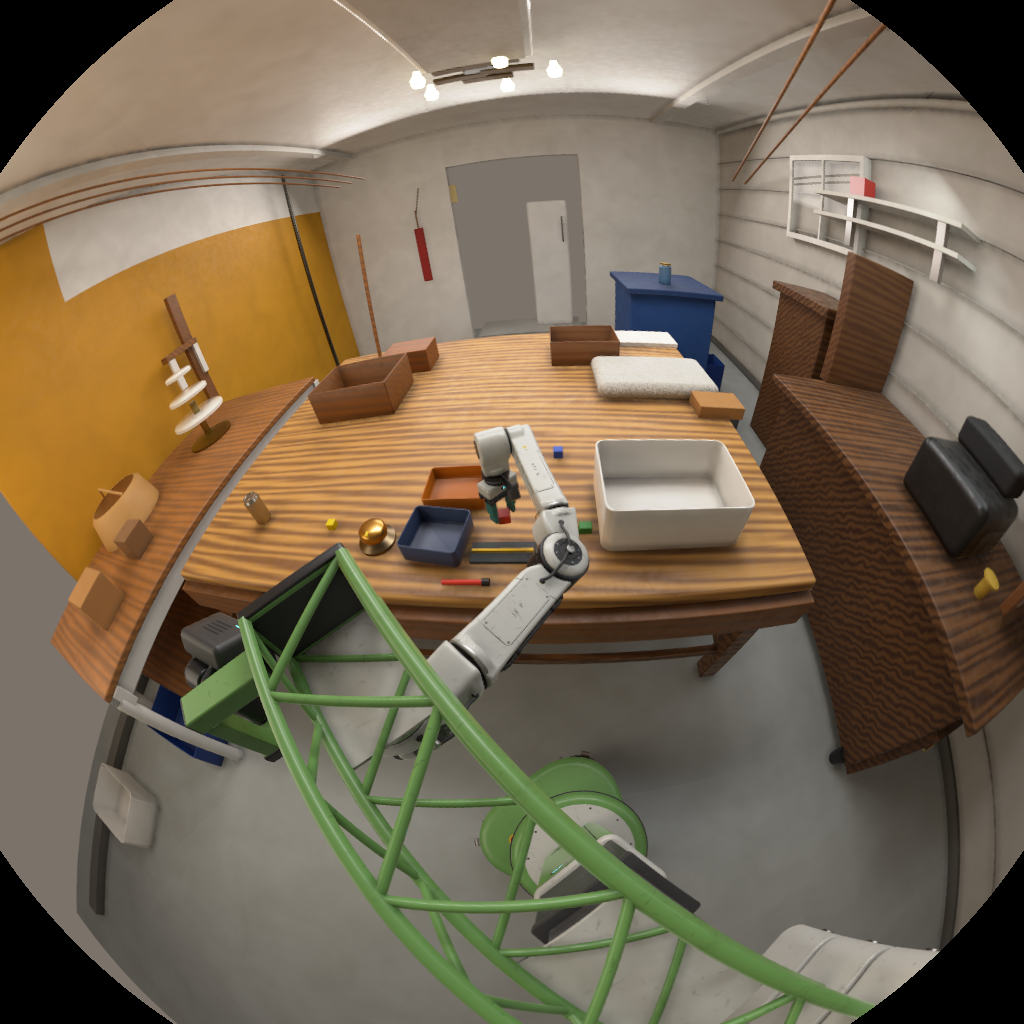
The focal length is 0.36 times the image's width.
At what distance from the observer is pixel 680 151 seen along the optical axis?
8.288ft

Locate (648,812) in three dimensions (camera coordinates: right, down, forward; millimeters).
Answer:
(554, 1220, 1081)

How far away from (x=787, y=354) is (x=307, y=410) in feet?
10.697

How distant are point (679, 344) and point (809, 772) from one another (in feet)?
9.749

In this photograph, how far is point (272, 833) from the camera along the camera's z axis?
1.021m

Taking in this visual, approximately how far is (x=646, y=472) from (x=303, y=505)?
49.27 inches

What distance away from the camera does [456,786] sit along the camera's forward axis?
1.255m

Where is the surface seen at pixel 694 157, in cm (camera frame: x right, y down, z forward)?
(216.5, -420.6, 254.2)

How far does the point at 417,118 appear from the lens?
2.086 metres

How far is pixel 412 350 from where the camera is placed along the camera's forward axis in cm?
189.3

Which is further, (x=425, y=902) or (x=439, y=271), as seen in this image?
(x=439, y=271)

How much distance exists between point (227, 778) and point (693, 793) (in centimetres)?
230.0

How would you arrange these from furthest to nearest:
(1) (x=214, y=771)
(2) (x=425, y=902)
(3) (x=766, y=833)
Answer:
(1) (x=214, y=771) → (3) (x=766, y=833) → (2) (x=425, y=902)

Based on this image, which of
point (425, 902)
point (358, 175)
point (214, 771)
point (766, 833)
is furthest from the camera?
point (358, 175)

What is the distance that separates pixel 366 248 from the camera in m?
3.732

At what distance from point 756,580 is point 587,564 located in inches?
22.68

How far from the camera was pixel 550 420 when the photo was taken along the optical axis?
1462mm

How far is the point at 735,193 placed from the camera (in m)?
2.506

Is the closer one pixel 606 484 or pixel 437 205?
pixel 606 484

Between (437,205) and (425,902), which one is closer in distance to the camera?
(425,902)

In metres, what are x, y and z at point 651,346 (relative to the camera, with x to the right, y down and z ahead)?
(0.833, -0.989, 1.952)

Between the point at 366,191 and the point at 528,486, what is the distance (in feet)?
16.285

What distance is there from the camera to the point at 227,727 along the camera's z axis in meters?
0.282
